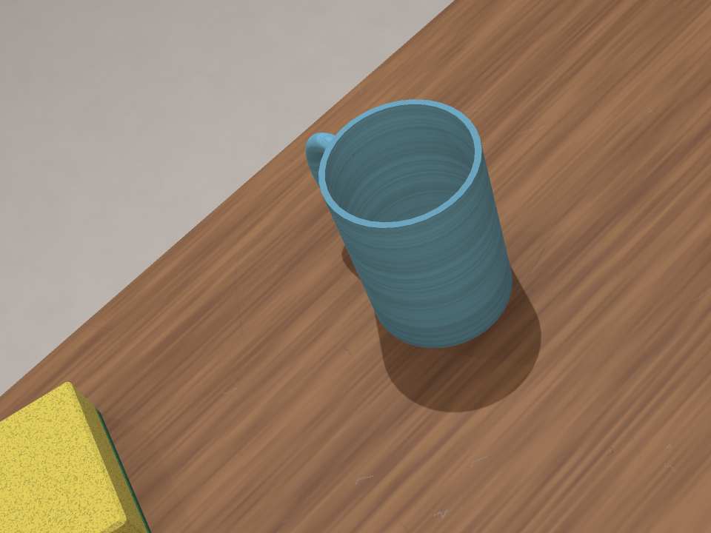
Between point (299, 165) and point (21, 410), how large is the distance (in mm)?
210

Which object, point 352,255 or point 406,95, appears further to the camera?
point 406,95

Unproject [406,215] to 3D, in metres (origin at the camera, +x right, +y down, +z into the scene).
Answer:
(0.027, -0.026, 0.525)

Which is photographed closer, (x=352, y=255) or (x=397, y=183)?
(x=352, y=255)

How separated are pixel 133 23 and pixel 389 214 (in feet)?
5.581

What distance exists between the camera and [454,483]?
1.504 ft

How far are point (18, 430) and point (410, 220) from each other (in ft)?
0.736

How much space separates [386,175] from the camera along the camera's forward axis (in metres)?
0.497

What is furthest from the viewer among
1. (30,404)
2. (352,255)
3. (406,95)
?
(406,95)

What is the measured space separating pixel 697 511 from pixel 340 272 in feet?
0.714

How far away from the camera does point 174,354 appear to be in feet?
1.776

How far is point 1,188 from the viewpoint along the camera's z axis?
1892mm

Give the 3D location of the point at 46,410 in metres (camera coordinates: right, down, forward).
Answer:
(-0.152, 0.071, 0.497)

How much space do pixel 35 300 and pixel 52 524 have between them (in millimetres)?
1311

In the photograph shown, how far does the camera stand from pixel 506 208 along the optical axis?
54.0 cm

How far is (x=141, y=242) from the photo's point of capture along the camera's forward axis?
1720mm

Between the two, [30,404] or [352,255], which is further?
[30,404]

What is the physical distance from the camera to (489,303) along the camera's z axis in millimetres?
488

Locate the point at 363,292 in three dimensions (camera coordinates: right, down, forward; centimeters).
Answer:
(0.4, 1.4, 53.3)

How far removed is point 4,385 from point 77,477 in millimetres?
1229

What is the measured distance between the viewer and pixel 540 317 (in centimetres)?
49.7

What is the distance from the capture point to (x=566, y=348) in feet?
1.586

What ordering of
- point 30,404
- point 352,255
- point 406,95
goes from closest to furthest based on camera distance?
point 352,255 → point 30,404 → point 406,95
